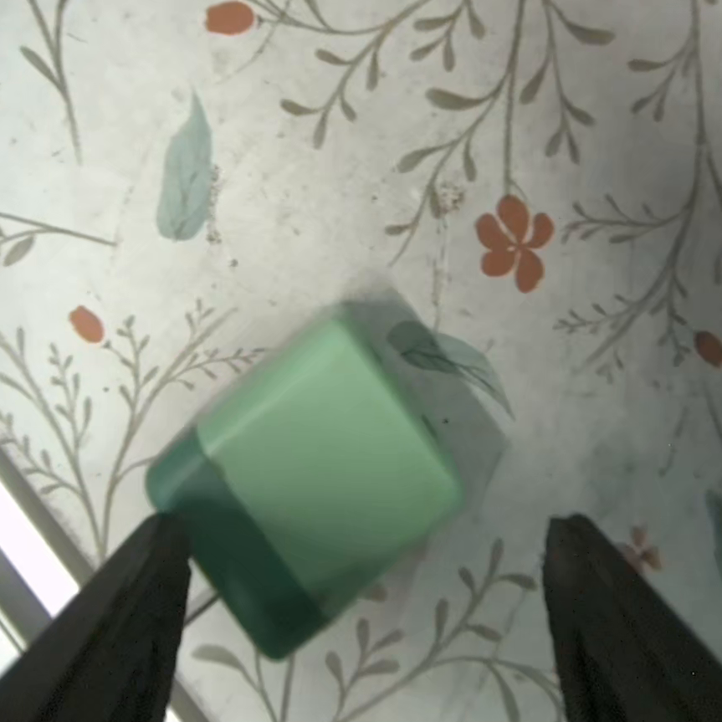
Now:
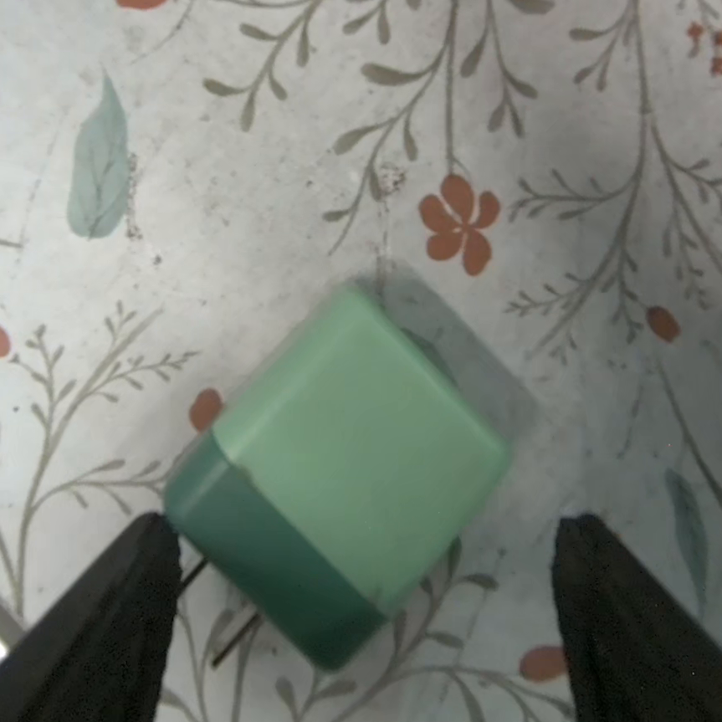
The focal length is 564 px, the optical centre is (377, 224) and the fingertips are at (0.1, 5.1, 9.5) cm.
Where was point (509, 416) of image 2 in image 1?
[553, 427]
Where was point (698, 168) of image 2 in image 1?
out of view
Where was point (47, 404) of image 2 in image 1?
[133, 387]
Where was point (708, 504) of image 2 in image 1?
out of view
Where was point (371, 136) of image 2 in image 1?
[433, 157]
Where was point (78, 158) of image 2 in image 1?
[167, 168]
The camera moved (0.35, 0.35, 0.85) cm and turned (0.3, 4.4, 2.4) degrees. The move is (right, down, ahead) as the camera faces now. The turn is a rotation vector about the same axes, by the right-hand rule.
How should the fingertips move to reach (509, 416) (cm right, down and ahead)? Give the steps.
Match in image 1: (553, 427)
Lens distortion: small
Without the rotation = (553, 427) rotated by (-0.3, -4.4, -2.4) degrees = (515, 419)
Disparity in x = 515 - 509 = 6 px, too small to triangulate
Depth by eye ≈ 11.8 cm
Right of the camera ≈ 2.8 cm
Down from the camera ≈ 3.7 cm
Offset = (right, down, depth) - fingertips = (2.8, 3.7, 11.8) - (0.1, 5.1, 9.5) = (2.7, -1.4, 2.3) cm
If I closed now, would that point be between the fingertips? no
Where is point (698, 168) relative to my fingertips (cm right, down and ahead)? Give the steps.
Match in image 1: out of view, so can't triangulate
Depth by eye ≈ 12.2 cm
Right of the camera = (x - centre x) * depth / focal length = (698 - 377) * 12.2 / 564 = 6.9 cm
Down from the camera = (y - centre y) * depth / focal length = (168 - 224) * 12.2 / 564 = -1.2 cm
Offset = (right, down, depth) - fingertips = (6.9, -1.2, 12.2) - (0.1, 5.1, 9.5) = (6.8, -6.3, 2.7) cm
If I closed now, would that point be between the fingertips? no
